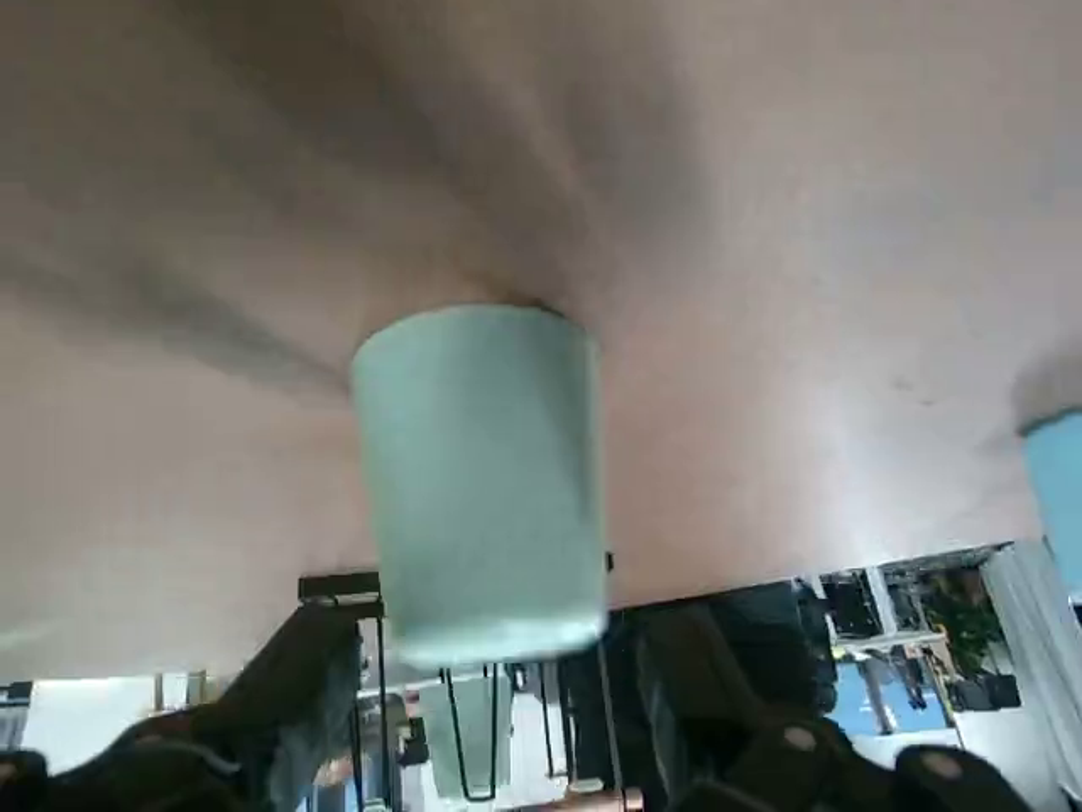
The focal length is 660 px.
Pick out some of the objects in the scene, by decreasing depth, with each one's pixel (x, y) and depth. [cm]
white curtain: [1025, 584]; 502.0 cm
light blue cup: [479, 428]; 16.3 cm

